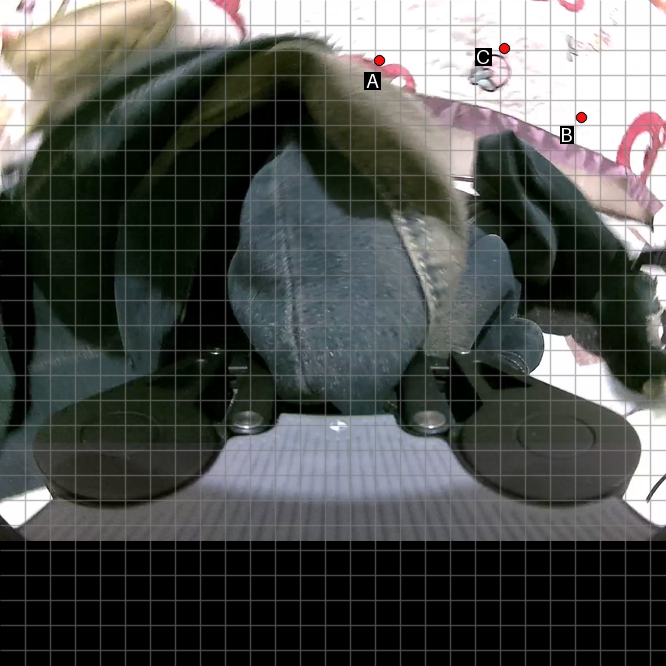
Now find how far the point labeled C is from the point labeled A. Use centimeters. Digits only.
24.5
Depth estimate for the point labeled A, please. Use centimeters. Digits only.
43.8
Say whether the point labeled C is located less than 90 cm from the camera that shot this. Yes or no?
yes
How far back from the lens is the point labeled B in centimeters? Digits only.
45.9
